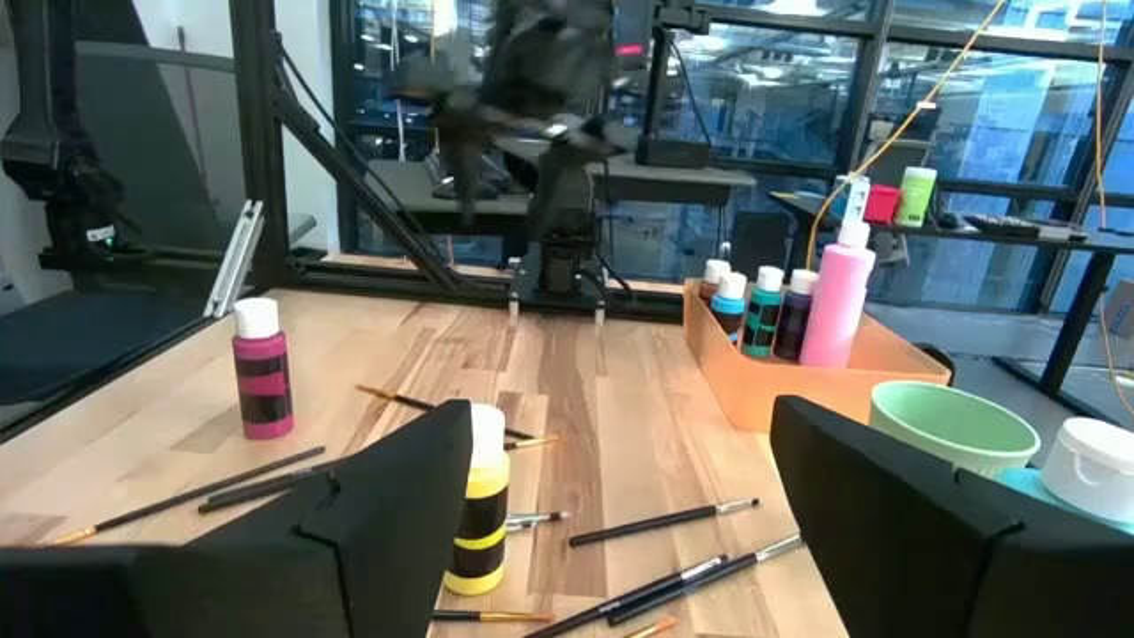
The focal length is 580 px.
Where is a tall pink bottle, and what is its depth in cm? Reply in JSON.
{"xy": [847, 259], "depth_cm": 57.3}
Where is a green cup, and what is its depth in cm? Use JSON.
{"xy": [931, 415], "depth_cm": 35.1}
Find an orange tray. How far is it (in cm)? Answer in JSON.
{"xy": [750, 381], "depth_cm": 47.4}
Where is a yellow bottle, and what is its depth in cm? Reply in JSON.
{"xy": [473, 573], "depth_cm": 29.7}
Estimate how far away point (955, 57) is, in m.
3.27
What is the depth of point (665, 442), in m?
0.47
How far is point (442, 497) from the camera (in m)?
0.09
